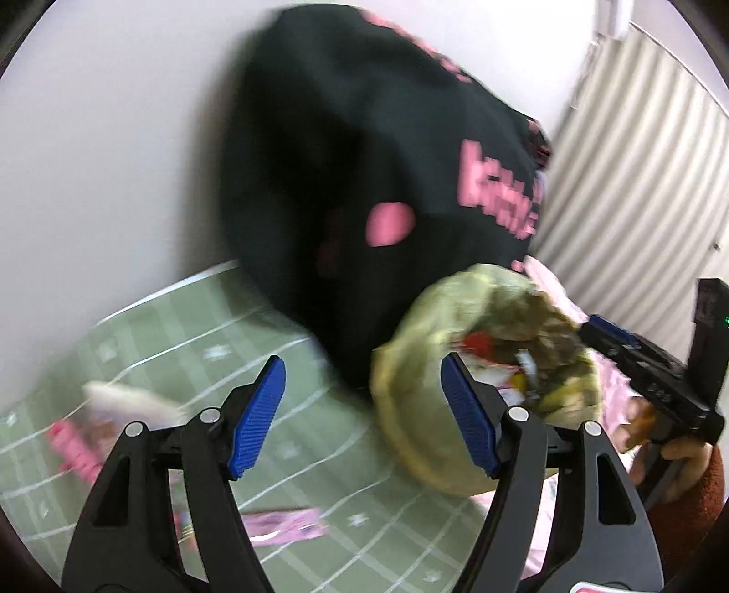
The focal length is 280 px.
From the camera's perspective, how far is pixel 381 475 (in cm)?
21.3

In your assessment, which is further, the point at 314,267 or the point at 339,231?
the point at 314,267

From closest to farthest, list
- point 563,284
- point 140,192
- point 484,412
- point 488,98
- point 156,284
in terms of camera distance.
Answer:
1. point 484,412
2. point 140,192
3. point 156,284
4. point 488,98
5. point 563,284

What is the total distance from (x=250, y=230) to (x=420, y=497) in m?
0.28

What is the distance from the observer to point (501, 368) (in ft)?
0.91

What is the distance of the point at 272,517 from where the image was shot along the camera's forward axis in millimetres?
169

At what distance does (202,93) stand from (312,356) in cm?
23.2

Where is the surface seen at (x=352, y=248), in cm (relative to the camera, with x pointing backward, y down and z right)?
(-19.5, -3.2, -0.6)

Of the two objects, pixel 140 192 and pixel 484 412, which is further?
pixel 140 192

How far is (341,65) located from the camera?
14.2cm

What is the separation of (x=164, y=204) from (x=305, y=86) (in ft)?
0.43

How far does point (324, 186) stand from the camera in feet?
0.57

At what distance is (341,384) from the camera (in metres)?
0.26

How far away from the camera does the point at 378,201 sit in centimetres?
18.4

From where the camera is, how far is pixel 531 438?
6.0cm

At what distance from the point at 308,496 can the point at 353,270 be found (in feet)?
0.64

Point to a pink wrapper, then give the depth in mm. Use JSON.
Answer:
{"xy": [283, 527], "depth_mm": 165}

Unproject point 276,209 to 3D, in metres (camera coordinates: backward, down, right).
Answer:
(-0.186, -0.060, -0.060)
